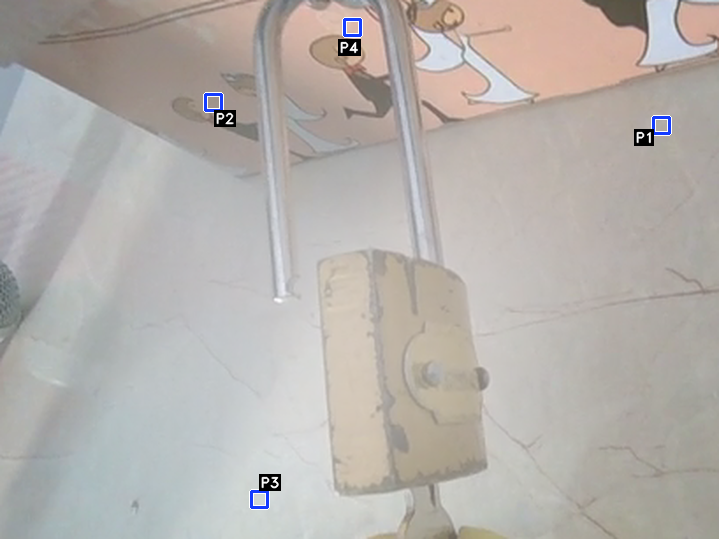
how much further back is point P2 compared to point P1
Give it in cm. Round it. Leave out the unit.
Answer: 6
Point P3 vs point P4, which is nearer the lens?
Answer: point P4
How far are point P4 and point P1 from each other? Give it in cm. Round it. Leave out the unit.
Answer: 6
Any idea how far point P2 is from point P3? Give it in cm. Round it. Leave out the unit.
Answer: 10
